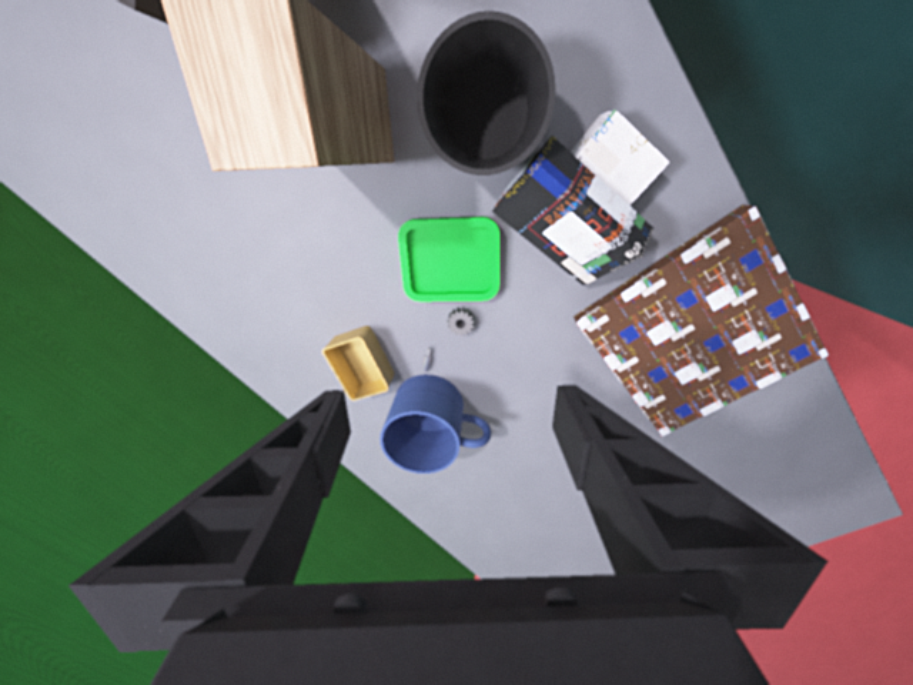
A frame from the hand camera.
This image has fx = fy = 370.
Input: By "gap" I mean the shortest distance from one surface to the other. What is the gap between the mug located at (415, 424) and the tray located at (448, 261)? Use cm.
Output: 10.2cm.
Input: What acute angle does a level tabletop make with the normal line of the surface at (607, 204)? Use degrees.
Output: 44°.
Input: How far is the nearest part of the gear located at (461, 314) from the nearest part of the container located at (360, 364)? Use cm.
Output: 9.0cm.
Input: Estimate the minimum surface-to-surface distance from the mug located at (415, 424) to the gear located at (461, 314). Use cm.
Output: 6.8cm.
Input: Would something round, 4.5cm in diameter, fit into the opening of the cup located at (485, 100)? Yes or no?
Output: Yes.
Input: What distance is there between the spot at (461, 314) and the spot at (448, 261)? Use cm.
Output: 5.8cm.
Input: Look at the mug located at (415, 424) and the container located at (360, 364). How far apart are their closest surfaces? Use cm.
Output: 1.5cm.
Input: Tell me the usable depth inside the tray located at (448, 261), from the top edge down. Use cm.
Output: 1.0cm.
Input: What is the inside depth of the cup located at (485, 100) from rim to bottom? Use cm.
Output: 8.4cm.
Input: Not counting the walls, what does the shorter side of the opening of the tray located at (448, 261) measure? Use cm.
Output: 6.8cm.
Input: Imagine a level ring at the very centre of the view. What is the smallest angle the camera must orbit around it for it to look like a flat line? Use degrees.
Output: 63°.
